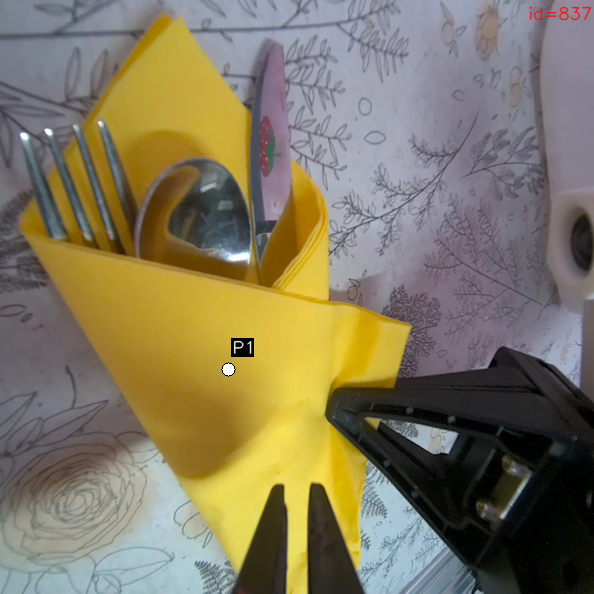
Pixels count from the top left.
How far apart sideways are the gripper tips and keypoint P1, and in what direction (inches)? Left 0.8 inches
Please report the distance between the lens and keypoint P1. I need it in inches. 4.1 inches
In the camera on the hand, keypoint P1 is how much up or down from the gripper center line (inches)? Up 1.0 inches
